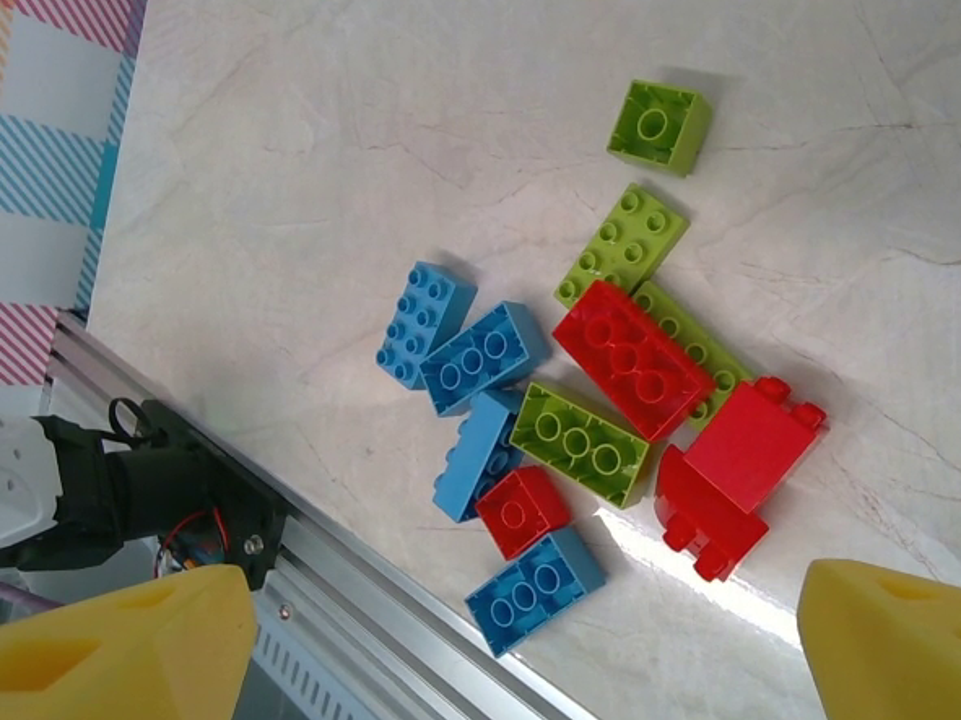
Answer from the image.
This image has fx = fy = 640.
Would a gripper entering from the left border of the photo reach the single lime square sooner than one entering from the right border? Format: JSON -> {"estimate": "no"}
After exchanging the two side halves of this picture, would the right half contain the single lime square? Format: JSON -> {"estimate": "no"}
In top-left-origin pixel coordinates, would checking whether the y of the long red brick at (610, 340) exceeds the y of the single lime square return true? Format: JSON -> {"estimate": "yes"}
